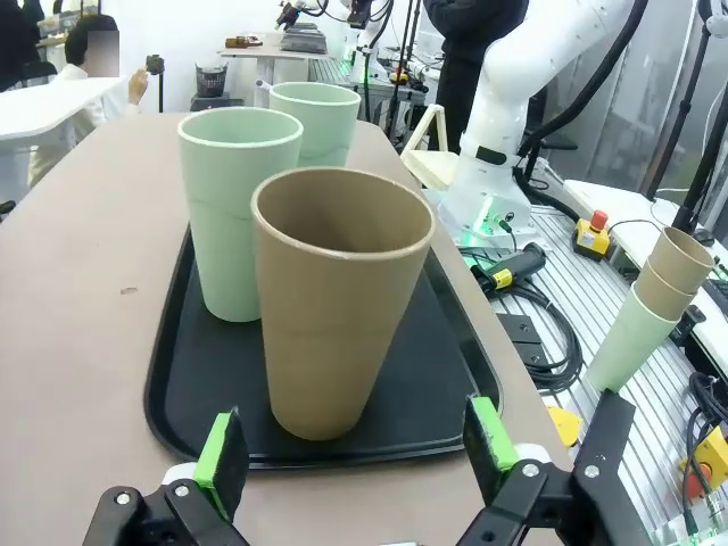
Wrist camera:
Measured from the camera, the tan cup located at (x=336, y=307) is 17 cm away.
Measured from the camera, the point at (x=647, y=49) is 220 cm away.
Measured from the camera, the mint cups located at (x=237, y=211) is 26 cm away.
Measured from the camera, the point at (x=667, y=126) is 221 cm away.
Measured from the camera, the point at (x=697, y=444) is 40 cm away.
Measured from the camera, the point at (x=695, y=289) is 39 cm away.
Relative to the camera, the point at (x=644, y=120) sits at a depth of 241 cm.
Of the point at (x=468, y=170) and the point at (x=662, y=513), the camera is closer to the point at (x=662, y=513).
